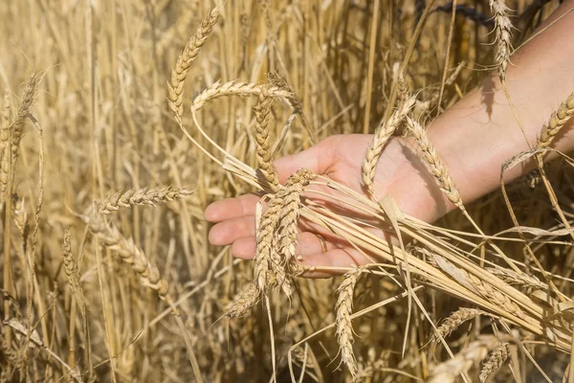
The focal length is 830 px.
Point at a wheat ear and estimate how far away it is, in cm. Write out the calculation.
Location: (188, 59)
Edges: (169, 106), (215, 7)
Size in the image = sqrt((215 - 169)**2 + (106 - 7)**2) = 109 px
Physical size ~ 8.5 cm
Distance = focal length * physical size / size in the image = 830 * 8.5 / 109 = 64.7 cm
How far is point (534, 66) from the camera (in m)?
0.745
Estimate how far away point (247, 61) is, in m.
0.961
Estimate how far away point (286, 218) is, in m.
0.612
